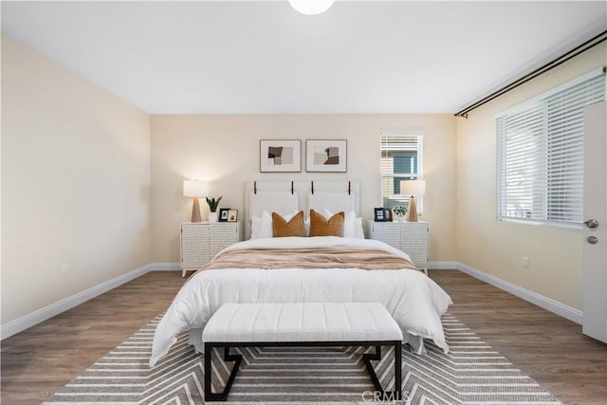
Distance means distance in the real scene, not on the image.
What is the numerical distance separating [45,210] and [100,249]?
0.92m

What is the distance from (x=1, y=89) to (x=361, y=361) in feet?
12.0

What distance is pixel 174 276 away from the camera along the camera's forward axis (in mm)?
4211

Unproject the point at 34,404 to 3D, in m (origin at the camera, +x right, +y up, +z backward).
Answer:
(-1.53, -1.15, -1.57)

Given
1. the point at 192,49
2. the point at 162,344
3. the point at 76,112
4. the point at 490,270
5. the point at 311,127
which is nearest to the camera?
the point at 162,344

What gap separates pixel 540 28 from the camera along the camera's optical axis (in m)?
2.30

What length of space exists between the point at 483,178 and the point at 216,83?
3.86m

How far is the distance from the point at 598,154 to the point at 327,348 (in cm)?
269

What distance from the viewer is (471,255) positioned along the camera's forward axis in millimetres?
4199

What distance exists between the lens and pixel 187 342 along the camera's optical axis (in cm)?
226

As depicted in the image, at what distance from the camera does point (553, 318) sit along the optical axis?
2.71 meters

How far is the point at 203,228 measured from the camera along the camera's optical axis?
4.18m

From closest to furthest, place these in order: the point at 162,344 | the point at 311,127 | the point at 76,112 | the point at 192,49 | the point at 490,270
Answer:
the point at 162,344 → the point at 192,49 → the point at 76,112 → the point at 490,270 → the point at 311,127

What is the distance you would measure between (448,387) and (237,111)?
4214mm

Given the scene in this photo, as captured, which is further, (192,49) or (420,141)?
(420,141)

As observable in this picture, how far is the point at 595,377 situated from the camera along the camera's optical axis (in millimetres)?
1790

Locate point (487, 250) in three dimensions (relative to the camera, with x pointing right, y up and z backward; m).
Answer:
(2.59, -0.68, -3.86)

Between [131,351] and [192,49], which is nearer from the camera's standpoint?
[131,351]

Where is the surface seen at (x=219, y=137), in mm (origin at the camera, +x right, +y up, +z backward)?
(-1389, 1083, -4555)

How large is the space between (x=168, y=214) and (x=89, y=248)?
136 centimetres

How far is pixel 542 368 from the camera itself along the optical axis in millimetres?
1898

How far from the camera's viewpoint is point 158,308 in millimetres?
2998

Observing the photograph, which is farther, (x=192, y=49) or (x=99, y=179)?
(x=99, y=179)
